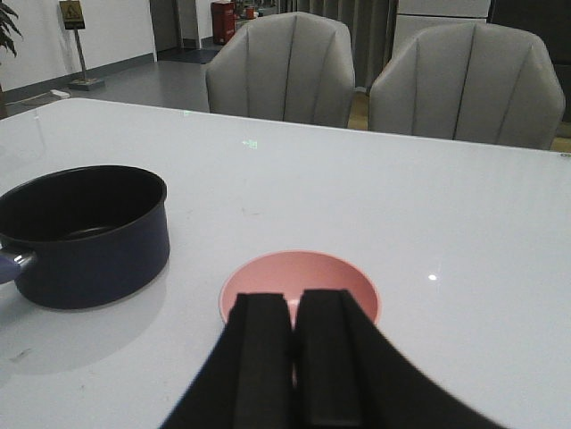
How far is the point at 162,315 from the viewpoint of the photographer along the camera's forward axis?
43.2 centimetres

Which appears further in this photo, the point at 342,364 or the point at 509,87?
the point at 509,87

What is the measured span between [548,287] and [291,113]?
105.8cm

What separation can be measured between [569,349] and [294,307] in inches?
9.80

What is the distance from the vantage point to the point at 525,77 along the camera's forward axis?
3.641 feet

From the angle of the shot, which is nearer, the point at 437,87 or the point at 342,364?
the point at 342,364

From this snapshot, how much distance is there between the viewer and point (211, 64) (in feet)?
4.466

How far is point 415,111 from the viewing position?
1244 mm

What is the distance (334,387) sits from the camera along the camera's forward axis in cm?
8.7

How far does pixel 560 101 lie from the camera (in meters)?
1.043

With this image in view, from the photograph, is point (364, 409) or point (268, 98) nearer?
point (364, 409)

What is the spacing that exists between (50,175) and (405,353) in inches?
16.78

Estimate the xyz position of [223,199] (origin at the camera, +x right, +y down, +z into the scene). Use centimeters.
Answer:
(-8.8, -0.7, 64.5)

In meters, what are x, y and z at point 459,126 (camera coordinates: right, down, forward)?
(0.494, -0.218, 1.240)

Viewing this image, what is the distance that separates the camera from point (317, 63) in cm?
133.2

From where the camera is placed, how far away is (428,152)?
80.4 cm

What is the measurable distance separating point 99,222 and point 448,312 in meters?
0.426

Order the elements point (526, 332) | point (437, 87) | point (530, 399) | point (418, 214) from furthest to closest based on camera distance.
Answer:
point (437, 87) → point (418, 214) → point (526, 332) → point (530, 399)

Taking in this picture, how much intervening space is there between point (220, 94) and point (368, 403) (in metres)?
1.369

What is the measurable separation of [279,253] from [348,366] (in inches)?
13.22

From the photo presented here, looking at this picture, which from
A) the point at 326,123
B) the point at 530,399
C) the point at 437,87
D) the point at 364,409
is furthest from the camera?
the point at 326,123

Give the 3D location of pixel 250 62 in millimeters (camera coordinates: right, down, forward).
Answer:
(-104, -449, 1395)

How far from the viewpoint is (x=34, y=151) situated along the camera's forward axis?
2.657ft
